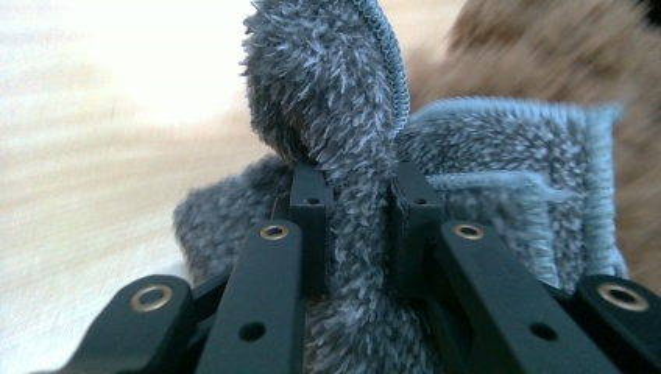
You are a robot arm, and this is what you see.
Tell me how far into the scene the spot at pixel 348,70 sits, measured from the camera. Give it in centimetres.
9.8
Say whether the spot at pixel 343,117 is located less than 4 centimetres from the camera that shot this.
nope
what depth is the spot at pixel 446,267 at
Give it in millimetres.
72
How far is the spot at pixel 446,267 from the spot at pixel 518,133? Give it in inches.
2.7
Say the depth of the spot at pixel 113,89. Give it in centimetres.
20.0
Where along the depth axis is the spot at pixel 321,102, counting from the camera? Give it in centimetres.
9.9
